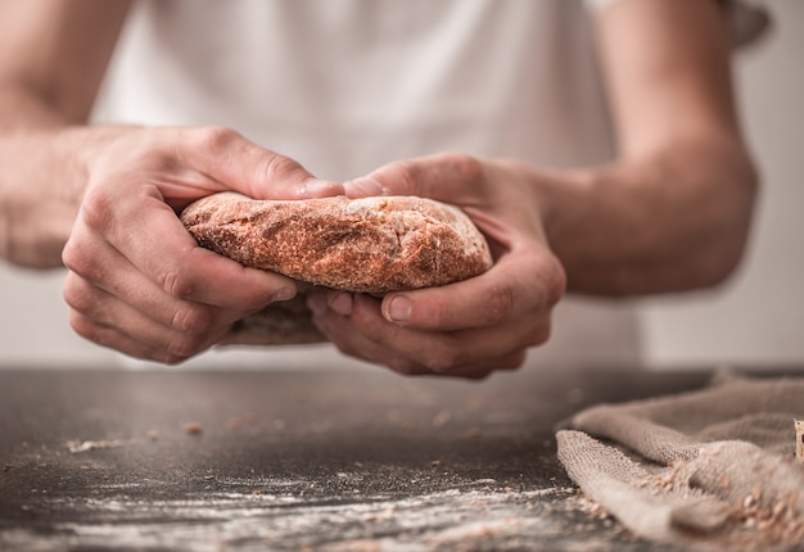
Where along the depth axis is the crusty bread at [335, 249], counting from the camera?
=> about 24.2 inches
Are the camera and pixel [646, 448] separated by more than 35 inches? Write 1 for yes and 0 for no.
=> 0
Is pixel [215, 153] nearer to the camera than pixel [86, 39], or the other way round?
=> pixel [215, 153]
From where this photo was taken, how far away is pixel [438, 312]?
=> about 25.0 inches
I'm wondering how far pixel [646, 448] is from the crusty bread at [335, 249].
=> about 7.3 inches
